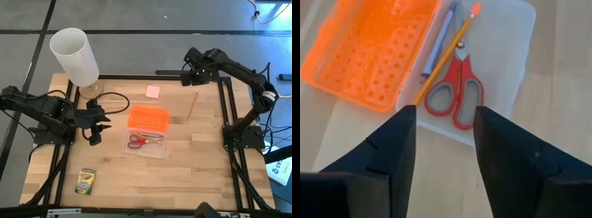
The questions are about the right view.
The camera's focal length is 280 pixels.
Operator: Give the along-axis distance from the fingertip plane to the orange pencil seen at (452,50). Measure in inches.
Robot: About 11.4 in along the axis.
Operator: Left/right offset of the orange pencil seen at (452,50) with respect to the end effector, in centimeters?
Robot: Approximately 3.4 cm right.
